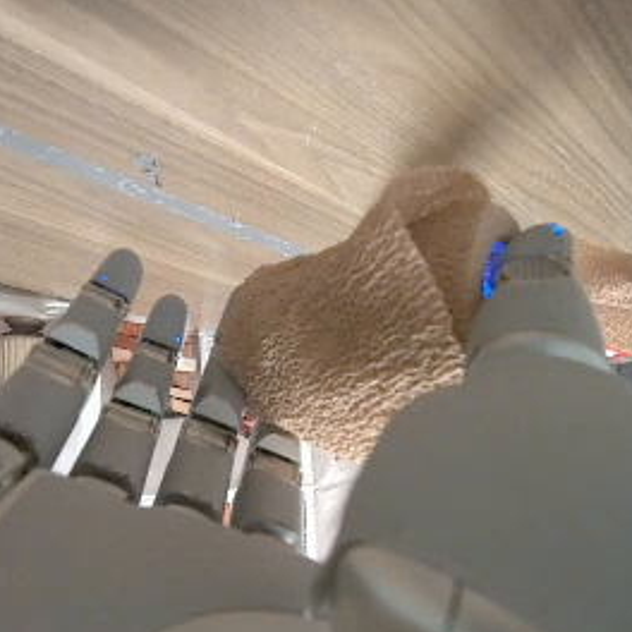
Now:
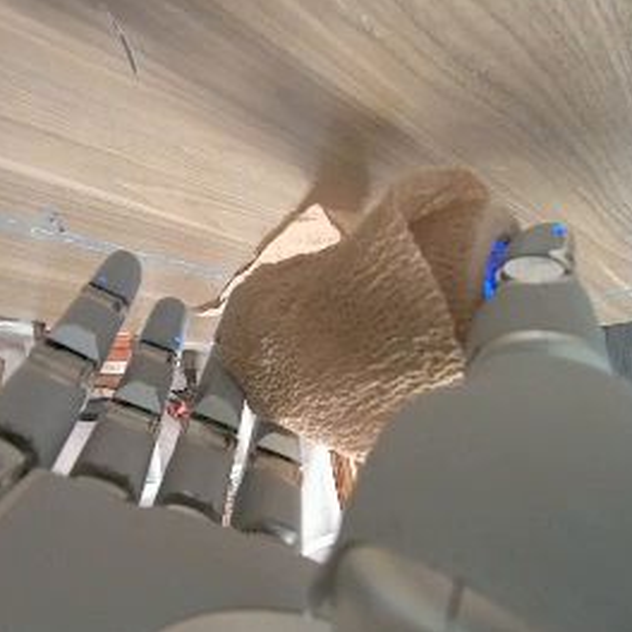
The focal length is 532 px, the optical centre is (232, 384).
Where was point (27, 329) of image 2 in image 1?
hidden
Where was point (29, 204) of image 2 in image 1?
[127, 146]
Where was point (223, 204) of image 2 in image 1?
[355, 159]
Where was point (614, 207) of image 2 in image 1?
out of view
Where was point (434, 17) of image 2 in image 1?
out of view
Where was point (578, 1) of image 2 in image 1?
out of view
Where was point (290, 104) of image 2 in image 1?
[502, 0]
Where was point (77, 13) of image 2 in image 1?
out of view
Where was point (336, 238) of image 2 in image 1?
hidden
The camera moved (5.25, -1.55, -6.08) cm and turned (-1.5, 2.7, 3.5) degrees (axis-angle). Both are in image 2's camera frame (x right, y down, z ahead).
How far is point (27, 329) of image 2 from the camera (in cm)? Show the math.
In image 1: hidden, so can't triangulate
Depth by eye ≈ 63.5 cm
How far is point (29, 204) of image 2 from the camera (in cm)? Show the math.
In image 1: (127, 146)
Lens distortion: small, but non-square pixels can throw off triangulation
Depth by eye ≈ 34.4 cm
